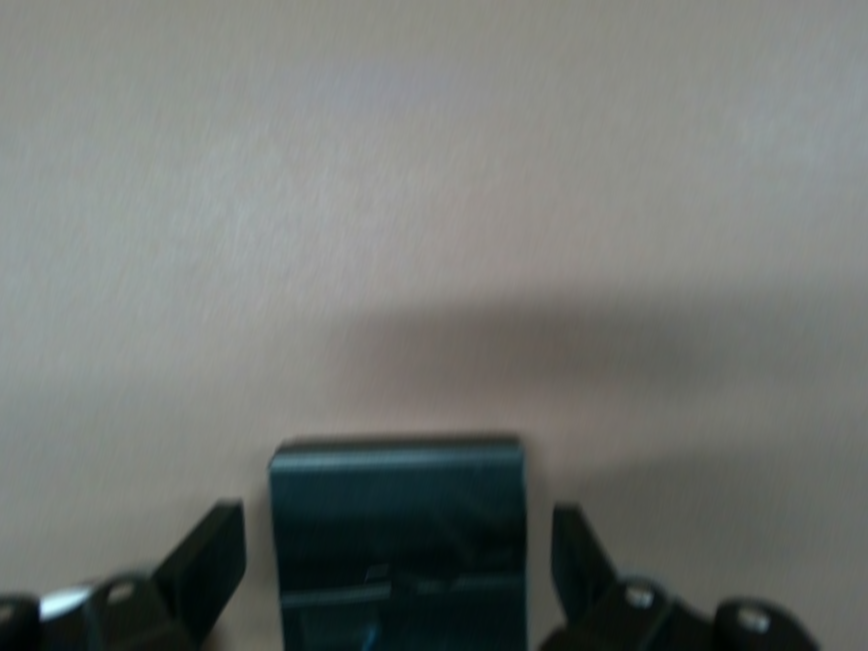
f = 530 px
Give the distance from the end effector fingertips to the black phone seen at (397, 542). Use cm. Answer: Distance is 1.7cm.
